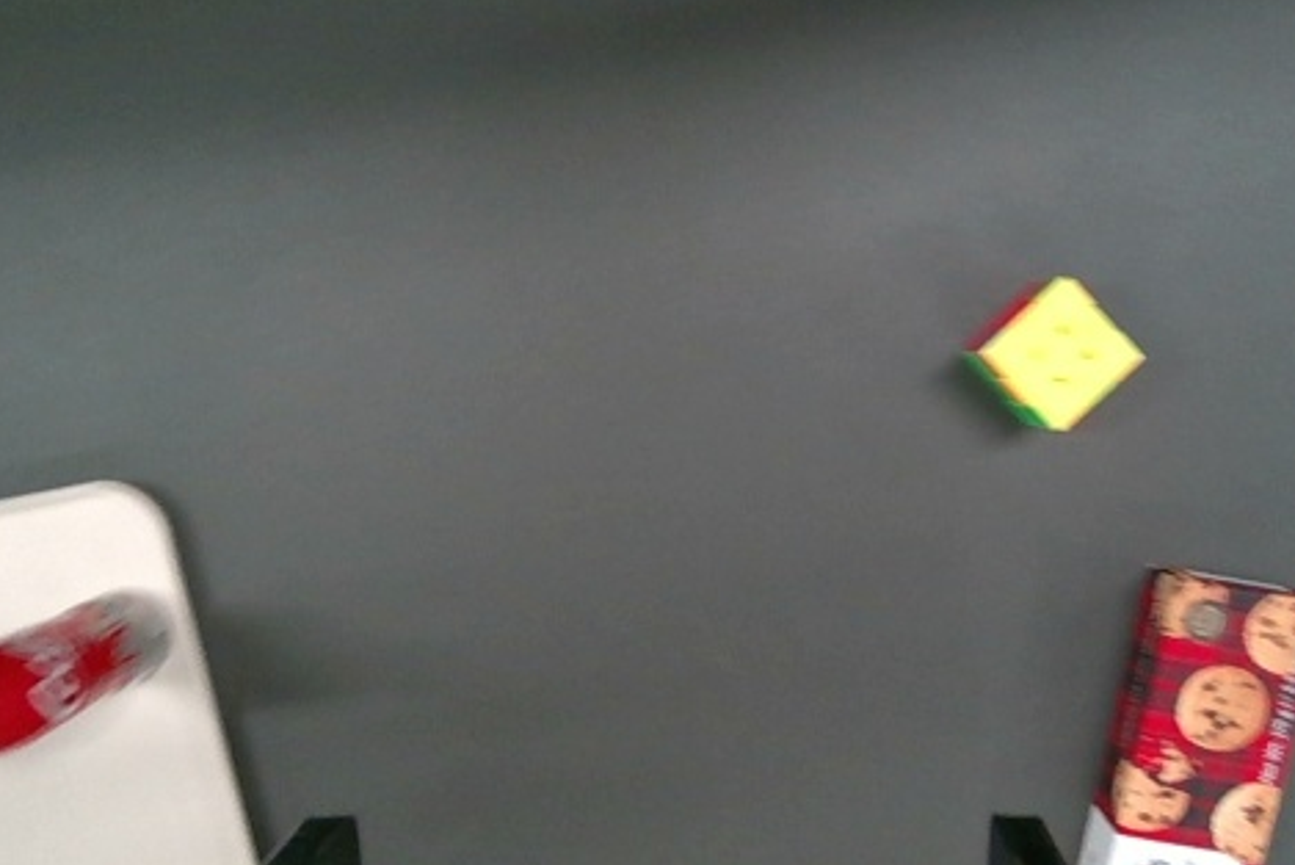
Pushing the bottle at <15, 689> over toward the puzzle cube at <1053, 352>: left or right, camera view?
Right.
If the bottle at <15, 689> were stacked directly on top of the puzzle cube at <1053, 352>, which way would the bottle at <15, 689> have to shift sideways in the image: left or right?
Right.
